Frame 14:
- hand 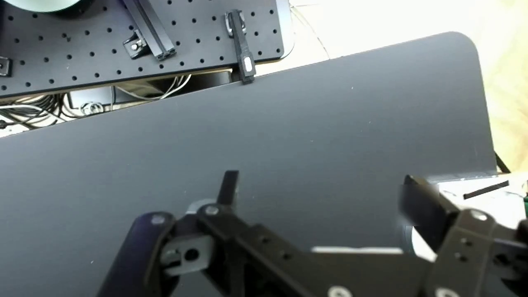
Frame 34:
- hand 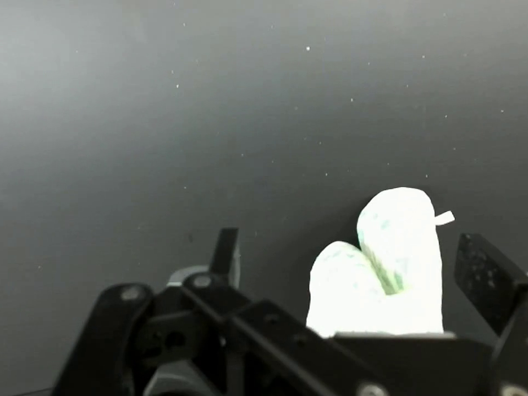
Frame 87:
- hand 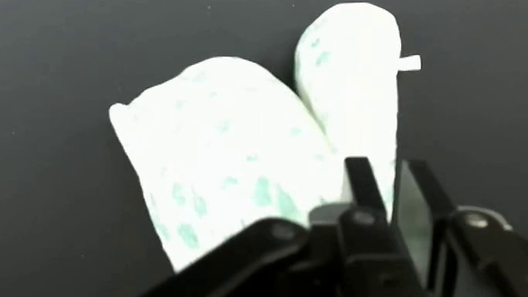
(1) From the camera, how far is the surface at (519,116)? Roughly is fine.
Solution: approx. 40cm
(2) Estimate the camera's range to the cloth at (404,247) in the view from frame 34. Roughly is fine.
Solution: approx. 31cm
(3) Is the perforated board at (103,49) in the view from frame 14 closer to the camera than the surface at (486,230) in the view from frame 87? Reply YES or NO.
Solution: NO
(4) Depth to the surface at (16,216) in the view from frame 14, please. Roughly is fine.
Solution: approx. 44cm
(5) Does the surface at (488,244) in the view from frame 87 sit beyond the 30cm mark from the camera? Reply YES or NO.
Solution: NO
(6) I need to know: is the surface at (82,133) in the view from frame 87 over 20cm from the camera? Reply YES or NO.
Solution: YES
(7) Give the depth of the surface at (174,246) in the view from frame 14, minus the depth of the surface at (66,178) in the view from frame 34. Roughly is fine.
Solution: -29cm
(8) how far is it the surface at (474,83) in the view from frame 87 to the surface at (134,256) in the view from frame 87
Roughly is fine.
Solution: approx. 27cm
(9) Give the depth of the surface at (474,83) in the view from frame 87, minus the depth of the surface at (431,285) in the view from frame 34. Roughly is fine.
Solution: 10cm
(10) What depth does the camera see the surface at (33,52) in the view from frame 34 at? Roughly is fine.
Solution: approx. 37cm
